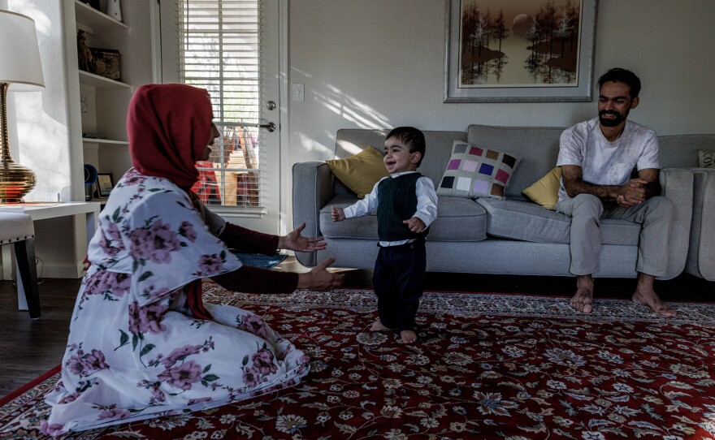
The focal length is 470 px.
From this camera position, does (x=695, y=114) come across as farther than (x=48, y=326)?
Yes

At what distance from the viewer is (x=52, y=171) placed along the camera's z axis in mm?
2660

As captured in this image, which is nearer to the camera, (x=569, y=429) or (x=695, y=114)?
(x=569, y=429)

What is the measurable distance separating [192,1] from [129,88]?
0.80 metres

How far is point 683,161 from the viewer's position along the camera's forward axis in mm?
2924

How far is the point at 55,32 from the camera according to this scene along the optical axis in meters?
2.58

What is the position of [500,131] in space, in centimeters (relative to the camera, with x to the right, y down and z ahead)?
(93, -58, 308)

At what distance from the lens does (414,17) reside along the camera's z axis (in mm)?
3340

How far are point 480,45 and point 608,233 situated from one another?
1636 mm

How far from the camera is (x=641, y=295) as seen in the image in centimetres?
228

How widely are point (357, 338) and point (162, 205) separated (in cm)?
95

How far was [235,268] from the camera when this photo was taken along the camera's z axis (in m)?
1.21

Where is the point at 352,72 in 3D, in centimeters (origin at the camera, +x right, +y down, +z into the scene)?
(-4, -107, 343)

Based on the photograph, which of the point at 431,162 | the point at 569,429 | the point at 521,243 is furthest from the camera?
the point at 431,162

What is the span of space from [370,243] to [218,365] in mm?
1326

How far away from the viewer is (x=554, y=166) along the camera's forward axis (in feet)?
9.73

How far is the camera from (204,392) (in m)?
1.22

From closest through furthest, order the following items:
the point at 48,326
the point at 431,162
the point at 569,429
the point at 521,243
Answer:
the point at 569,429
the point at 48,326
the point at 521,243
the point at 431,162

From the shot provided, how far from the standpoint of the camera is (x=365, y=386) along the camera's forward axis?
140 cm

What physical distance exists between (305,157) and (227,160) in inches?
24.7

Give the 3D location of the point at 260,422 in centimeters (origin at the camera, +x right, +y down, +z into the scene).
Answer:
(-25, 52, 120)

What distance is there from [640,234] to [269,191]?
8.08 feet

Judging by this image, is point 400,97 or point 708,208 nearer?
point 708,208
